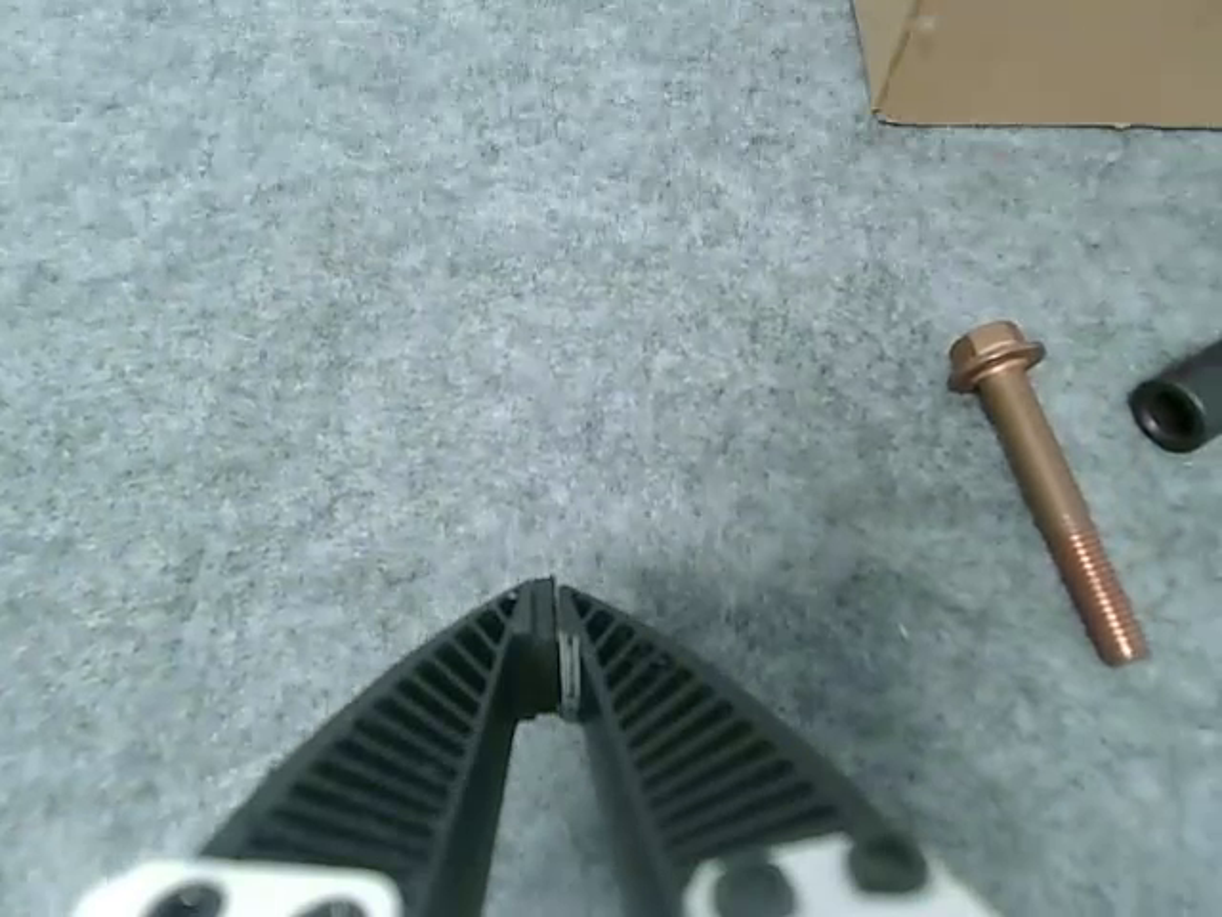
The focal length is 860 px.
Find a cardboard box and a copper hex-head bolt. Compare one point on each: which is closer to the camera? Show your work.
Cardboard box: at (948, 62), depth ≈ 22.0 cm
Copper hex-head bolt: at (995, 354), depth ≈ 18.9 cm
Compare the depths: 18.9 < 22.0
Answer: copper hex-head bolt
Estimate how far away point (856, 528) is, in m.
0.18
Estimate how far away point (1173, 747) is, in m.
0.17
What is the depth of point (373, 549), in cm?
18.1
